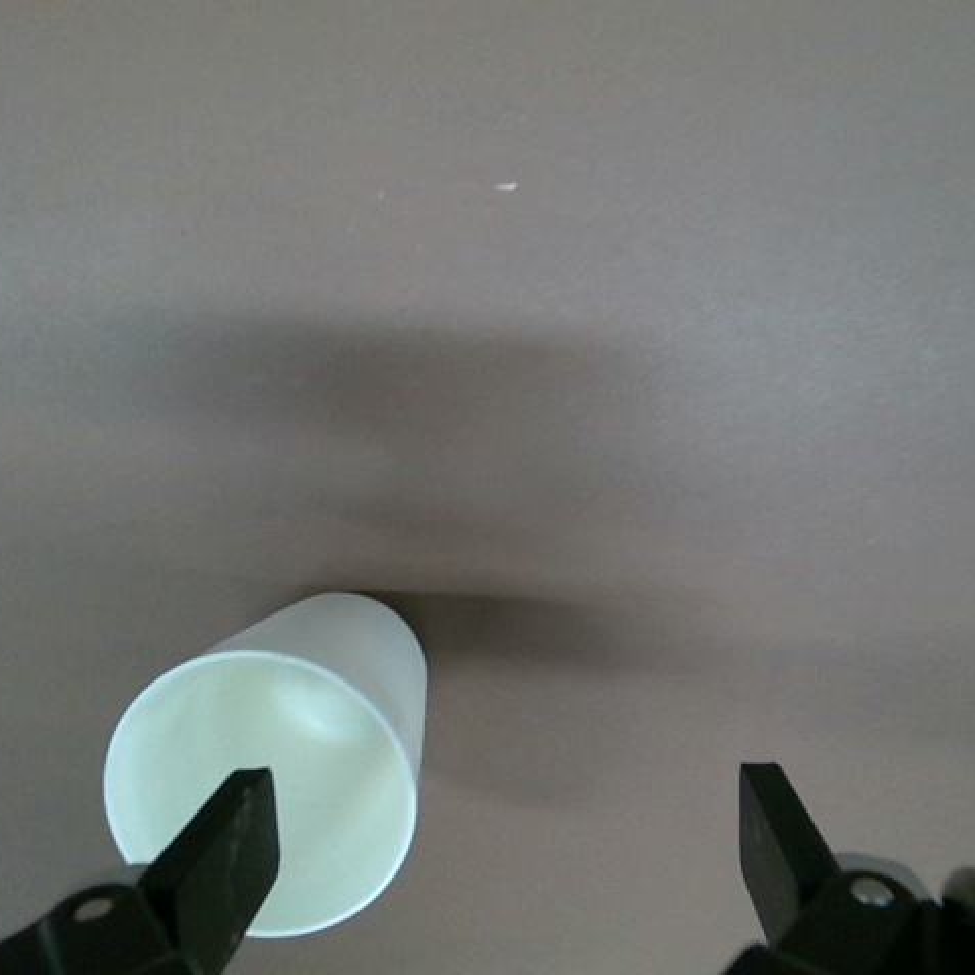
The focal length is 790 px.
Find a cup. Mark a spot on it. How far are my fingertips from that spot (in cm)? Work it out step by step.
Where the fingertips would meet: at (507, 776), depth ≈ 16.4 cm
Cup: at (313, 695), depth ≈ 26.5 cm
Ahead = object depth - fingertip depth = 26.5 - 16.4 = 10.1 cm
Right of the fingertips ≈ -7.2 cm
Down from the fingertips ≈ 0.9 cm
Total distance = √(ahead² + right² + down²) = √(10.1² + (-7.2)² + 0.9²) = 12.4 cm
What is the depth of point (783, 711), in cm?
26.3
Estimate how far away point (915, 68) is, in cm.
23.0
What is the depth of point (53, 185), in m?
0.243
